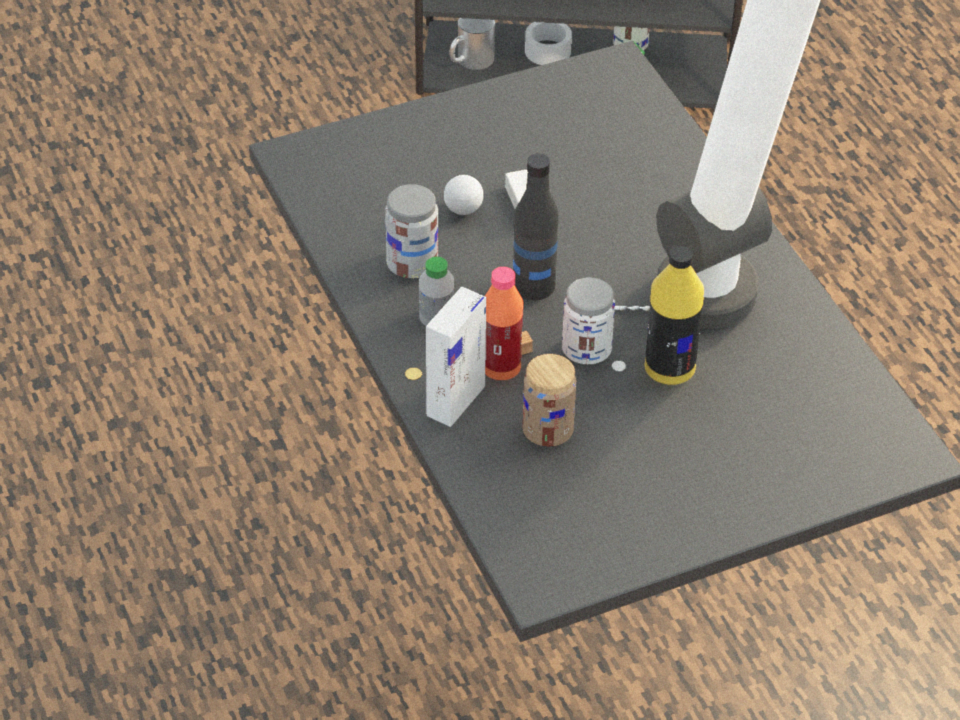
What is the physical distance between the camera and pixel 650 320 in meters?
3.031

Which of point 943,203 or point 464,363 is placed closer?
point 464,363

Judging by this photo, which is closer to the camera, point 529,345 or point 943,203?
point 529,345

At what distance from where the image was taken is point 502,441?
9.874ft

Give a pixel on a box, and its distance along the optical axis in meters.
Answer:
(455,356), 2.943 meters

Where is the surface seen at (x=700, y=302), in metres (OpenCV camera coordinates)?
(0.288, -0.075, 2.994)

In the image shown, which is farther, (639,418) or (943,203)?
(943,203)

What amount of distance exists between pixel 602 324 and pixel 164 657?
1.172 metres

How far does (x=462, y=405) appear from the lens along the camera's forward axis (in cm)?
303.2

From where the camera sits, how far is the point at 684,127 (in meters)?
3.453

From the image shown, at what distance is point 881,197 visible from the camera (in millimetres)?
4639

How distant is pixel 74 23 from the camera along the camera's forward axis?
500.7 cm

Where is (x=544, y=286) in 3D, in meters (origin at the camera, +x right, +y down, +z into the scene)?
(0.089, -0.102, 3.177)

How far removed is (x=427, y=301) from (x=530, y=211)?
0.614 feet

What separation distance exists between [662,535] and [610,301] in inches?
13.20

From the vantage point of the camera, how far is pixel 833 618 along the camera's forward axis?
12.788 ft

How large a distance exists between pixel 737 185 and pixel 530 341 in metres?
0.359

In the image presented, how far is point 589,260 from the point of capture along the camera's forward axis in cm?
325.0

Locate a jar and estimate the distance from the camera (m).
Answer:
(411, 230), 3.147 m
